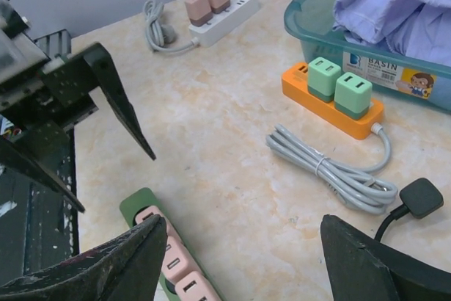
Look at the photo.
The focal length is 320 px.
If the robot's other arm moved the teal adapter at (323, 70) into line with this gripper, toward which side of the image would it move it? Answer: left
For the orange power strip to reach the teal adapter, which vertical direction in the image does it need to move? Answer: up
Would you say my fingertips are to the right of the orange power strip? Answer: nope
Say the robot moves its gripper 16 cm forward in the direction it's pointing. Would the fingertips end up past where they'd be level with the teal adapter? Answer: nope
